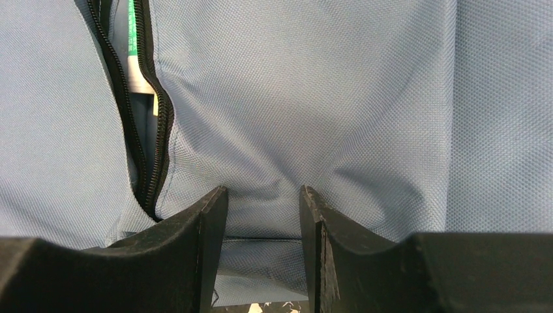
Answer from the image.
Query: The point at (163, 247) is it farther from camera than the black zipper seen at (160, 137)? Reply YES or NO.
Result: NO
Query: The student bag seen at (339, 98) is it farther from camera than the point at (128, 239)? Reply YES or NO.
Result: YES
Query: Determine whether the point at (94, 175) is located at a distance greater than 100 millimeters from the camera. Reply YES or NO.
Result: YES
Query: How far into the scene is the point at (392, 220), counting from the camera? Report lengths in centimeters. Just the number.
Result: 14.0
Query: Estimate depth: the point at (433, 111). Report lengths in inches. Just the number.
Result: 5.1
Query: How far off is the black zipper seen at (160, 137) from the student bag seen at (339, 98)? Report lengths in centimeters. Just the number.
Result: 9.7
